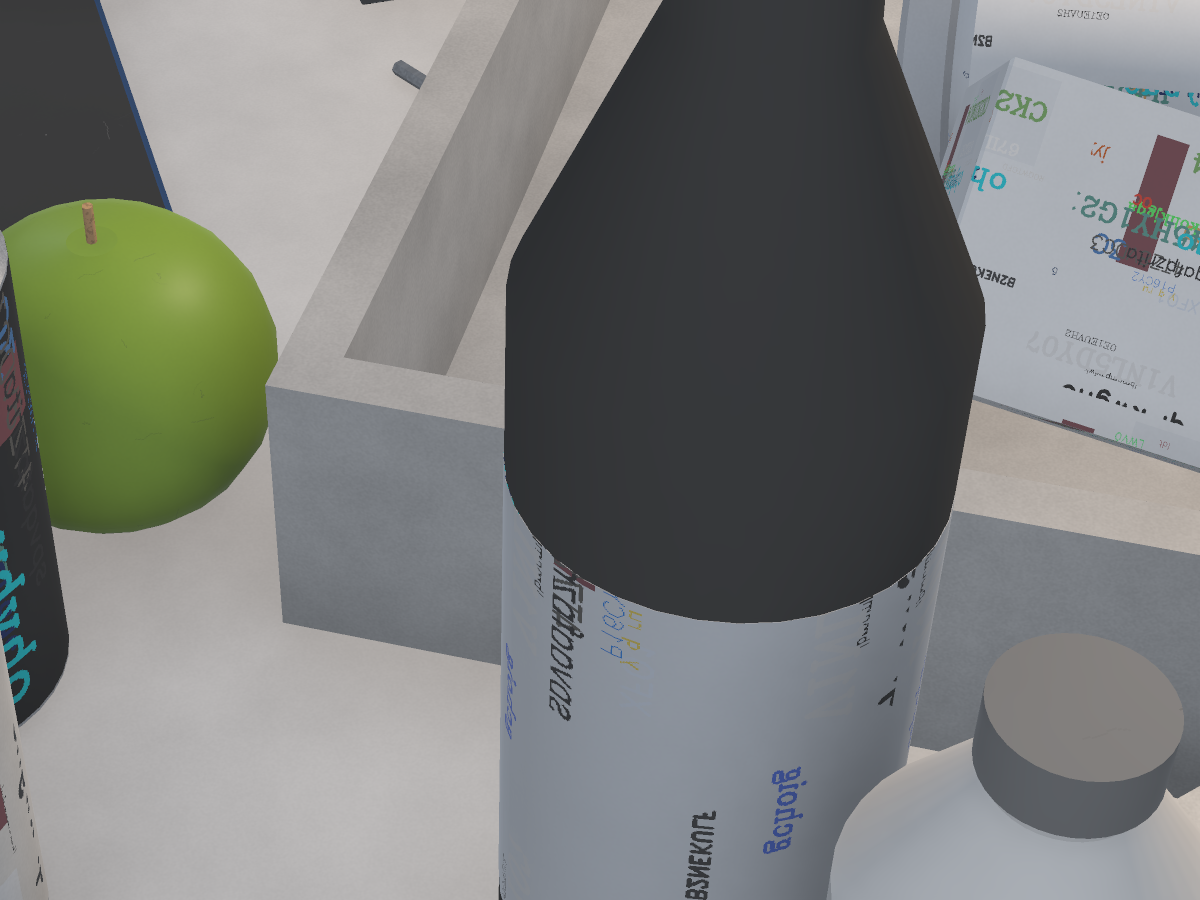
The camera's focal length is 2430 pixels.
Of the pair the point at column 868, row 135 and the point at column 431, row 50, the one farther out is the point at column 431, row 50.
Out of the point at column 776, row 739 and the point at column 490, row 193, closest to the camera is the point at column 776, row 739.
The z-distance from the camera to the point at column 760, row 174 is 34.4 cm.
The point at column 904, row 80 and the point at column 760, row 174 sit about 3.0 cm from each other.
The point at column 904, row 80 has a depth from the camera of 35.8 cm.
The estimated depth of the point at column 745, row 370 from the camera is 35.4 cm.
